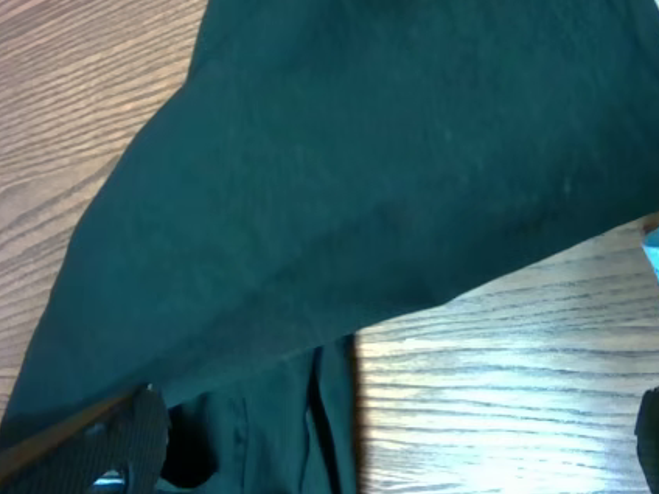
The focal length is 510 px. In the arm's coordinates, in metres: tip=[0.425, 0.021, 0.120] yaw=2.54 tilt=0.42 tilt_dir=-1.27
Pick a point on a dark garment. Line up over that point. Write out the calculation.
Dark garment: pixel (428, 120)
Going straight down, the gripper lands at: (502, 261)
Error right in the picture ≈ -0.033 m
Error up in the picture ≈ 0.059 m
Picture right, in the arm's axes = (cos(yaw), sin(yaw)) = (cos(2.54), sin(2.54)) = (-0.824, 0.566)
Picture up, in the arm's axes = (-sin(yaw), cos(yaw)) = (-0.566, -0.824)
Move = error right × picture right + error up × picture up = -0.033 × (-0.824, 0.566) + 0.059 × (-0.566, -0.824) = (-0.006, -0.067) m
New position = tip + move = (0.425, 0.021) + (-0.006, -0.067) = (0.419, -0.046) m
Length of the move = √((-0.006)² + (-0.067)²) = 0.067 m
Lined up before moving (within 0.02 m)? 0.067 ≥ 0.02, so no
